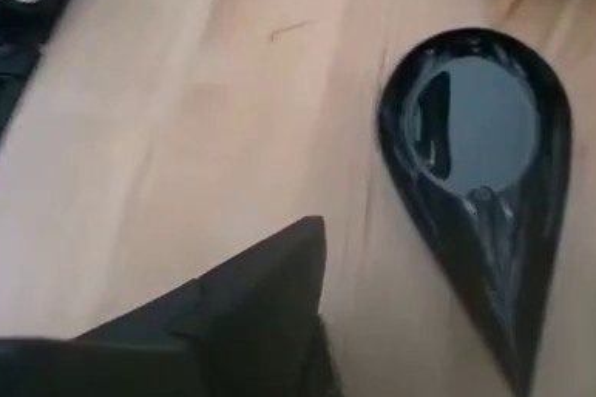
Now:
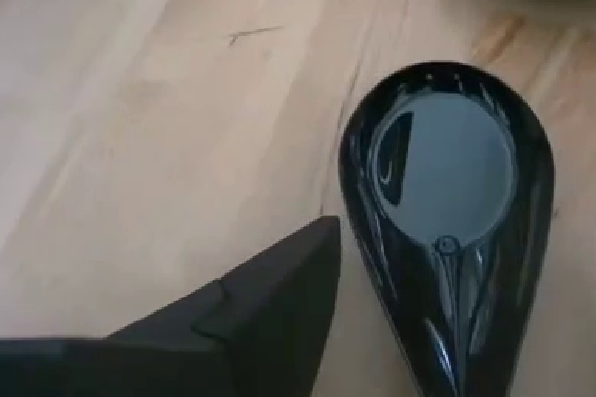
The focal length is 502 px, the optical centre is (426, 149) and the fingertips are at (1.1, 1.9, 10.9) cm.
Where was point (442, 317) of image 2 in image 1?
[484, 263]
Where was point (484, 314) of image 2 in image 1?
[517, 263]
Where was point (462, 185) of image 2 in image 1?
[490, 136]
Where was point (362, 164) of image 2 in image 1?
[396, 130]
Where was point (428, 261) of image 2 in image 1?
[465, 210]
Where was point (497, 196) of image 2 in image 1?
[522, 145]
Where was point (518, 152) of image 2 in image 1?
[537, 101]
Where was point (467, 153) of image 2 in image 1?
[492, 107]
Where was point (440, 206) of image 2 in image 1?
[472, 159]
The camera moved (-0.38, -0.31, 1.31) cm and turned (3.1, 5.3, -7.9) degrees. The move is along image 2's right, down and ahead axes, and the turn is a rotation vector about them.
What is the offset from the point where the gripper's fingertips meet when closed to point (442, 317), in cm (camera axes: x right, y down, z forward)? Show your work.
Same point in image 1: (484, 263)
Lens distortion: small
Without the rotation = (484, 263) rotated by (-3.1, -5.3, 7.9) degrees = (420, 295)
Disparity in x = 420 - 442 = -22 px
Pixels from centre = 420 - 426 = -6 px
Depth = (focal length × move right - pixels from centre × move ahead) / disparity = (502 × (-0.38) - (-6) × 1.31) / (-22) = (-190.76 - (-7.86)) / (-22) = -182.9 / (-22) = 8.3 cm
Right of the camera = (x - centre x) × depth / focal length = (442 - 426) × 8.3 / 502 = 0.3 cm
Down from the camera = (y - centre y) × depth / focal length = (317 - 149) × 8.3 / 502 = 2.8 cm
From the fingertips = (right, down, depth) - fingertips = (0.3, 2.8, 8.3) - (1.1, 1.9, 10.9) = (-0.8, 0.9, -2.6) cm
Is that point where the fingertips would close? maybe
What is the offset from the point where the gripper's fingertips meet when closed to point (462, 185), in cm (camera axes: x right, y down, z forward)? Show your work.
Same point in image 1: (490, 136)
Lens distortion: small
Without the rotation = (490, 136) rotated by (-3.1, -5.3, 7.9) degrees = (443, 169)
Disparity in x = 443 - 462 = -19 px
Pixels from centre = 443 - 426 = 17 px
Depth = (focal length × move right - pixels from centre × move ahead) / disparity = (502 × (-0.38) - 17 × 1.31) / (-19) = (-190.76 - 22.27) / (-19) = -213.03 / (-19) = 11.2 cm
Right of the camera = (x - centre x) × depth / focal length = (462 - 426) × 11.2 / 502 = 0.8 cm
Down from the camera = (y - centre y) × depth / focal length = (185 - 149) × 11.2 / 502 = 0.8 cm
From the fingertips = (right, down, depth) - fingertips = (0.8, 0.8, 11.2) - (1.1, 1.9, 10.9) = (-0.3, -1.1, 0.3) cm
Is that point where the fingertips would close? maybe
